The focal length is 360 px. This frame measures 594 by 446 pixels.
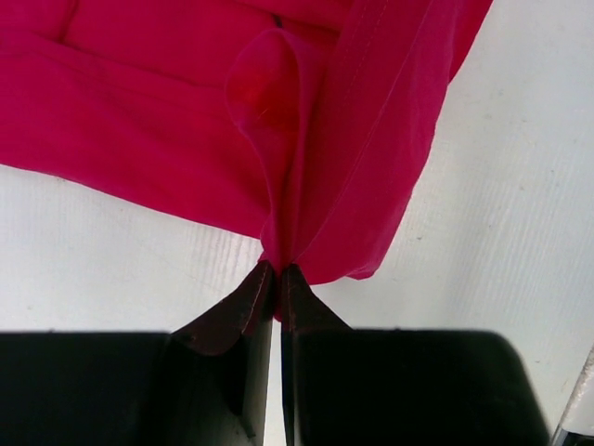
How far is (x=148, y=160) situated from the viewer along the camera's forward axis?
0.250m

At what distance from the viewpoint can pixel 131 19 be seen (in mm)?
229

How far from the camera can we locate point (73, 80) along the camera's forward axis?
23.6 centimetres

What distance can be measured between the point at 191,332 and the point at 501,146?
0.860 ft

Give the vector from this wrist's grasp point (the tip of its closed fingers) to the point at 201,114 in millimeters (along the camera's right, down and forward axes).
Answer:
(-56, -93, 92)

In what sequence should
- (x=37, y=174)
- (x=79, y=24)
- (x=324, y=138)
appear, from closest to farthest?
1. (x=324, y=138)
2. (x=79, y=24)
3. (x=37, y=174)

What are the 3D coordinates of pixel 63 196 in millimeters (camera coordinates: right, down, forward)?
(-166, -23, 260)

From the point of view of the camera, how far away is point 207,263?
0.275 m

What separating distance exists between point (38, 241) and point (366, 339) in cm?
30.5

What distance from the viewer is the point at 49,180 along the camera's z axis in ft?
0.842

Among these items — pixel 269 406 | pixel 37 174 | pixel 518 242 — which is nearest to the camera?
pixel 37 174

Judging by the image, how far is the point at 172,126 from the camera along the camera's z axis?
0.808 feet

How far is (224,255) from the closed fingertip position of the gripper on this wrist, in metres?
0.133

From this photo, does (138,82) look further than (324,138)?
Yes

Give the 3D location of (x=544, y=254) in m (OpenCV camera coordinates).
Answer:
(0.196, 0.020, 0.280)

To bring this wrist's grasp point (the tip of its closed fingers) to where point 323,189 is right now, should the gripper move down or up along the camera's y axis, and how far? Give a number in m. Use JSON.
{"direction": "up", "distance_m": 0.033}

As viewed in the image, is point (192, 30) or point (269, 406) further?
point (269, 406)

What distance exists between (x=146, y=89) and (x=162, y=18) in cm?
4.6

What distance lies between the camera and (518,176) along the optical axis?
0.264m

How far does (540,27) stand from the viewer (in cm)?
24.0

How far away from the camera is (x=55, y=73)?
0.768 ft

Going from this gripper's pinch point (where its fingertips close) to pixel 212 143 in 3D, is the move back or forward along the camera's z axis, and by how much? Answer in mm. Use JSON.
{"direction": "forward", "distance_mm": 94}

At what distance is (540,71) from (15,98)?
13.86 inches

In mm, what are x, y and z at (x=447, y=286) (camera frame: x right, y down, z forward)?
(122, 45, 285)

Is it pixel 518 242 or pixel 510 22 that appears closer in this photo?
pixel 510 22

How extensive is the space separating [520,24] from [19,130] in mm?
340
